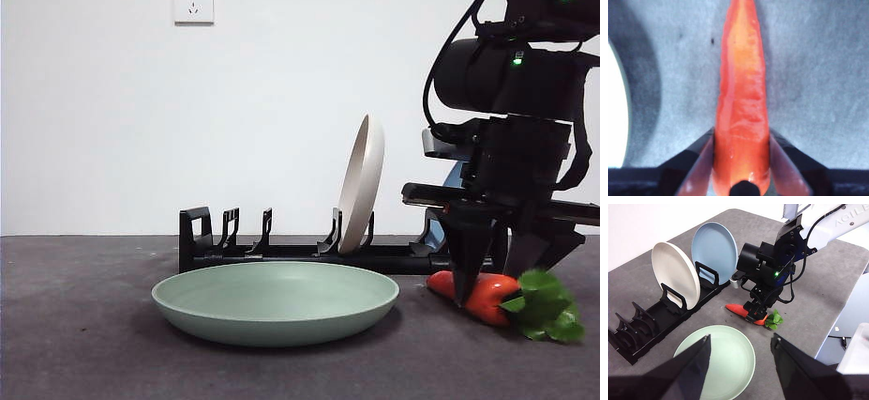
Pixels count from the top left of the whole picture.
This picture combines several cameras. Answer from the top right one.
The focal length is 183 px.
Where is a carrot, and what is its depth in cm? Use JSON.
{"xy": [740, 98], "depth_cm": 10.8}
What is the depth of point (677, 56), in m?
0.143
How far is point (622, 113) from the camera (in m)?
0.125
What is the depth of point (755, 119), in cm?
10.9
